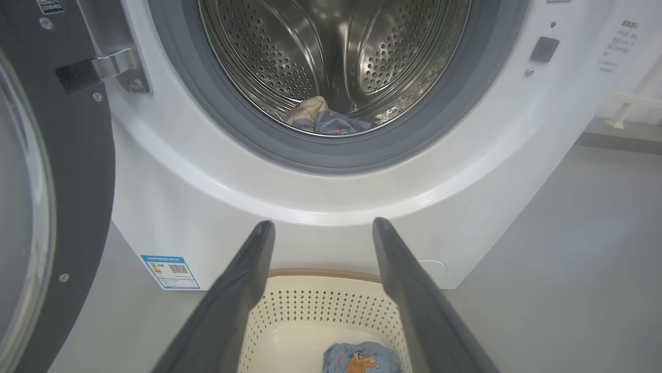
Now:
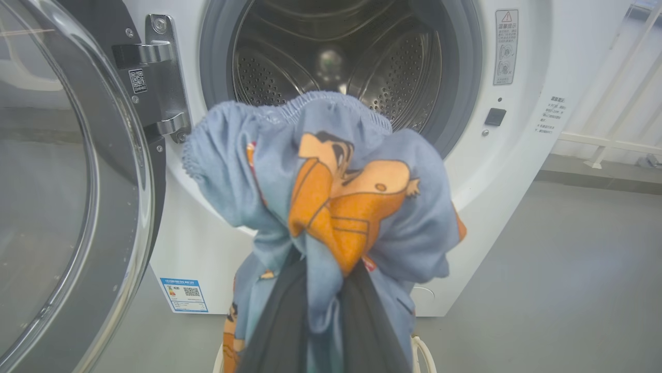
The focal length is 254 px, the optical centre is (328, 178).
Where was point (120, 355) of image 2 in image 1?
[109, 335]
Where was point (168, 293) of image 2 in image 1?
[153, 271]
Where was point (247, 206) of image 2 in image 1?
moved
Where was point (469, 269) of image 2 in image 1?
[490, 240]
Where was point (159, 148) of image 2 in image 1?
[97, 96]
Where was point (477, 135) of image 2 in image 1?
[518, 76]
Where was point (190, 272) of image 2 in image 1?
[173, 249]
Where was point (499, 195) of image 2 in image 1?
[537, 153]
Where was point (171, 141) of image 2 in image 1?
[120, 87]
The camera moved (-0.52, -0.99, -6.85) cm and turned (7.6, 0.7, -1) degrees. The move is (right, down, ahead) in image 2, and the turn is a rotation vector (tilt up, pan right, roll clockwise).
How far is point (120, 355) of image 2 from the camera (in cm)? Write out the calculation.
Same point in image 1: (109, 335)
Lens distortion: too large to triangulate
Depth by eye ≈ 42.8 cm
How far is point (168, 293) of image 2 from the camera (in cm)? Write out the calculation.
Same point in image 1: (153, 271)
Lens distortion: small
Without the rotation = (153, 271) rotated by (-7.6, -0.7, 1) degrees = (136, 309)
Shift in x = 136 − 168 = -32 px
Pixels from centre = 136 − 328 = -192 px
Depth = (focal length × move right − pixels from centre × move ahead) / shift = (254 × (-0.52) − (-192) × (-6.85)) / (-32) = (-132.08 − 1315.2) / (-32) = -1447.28 / (-32) = 45.2 cm
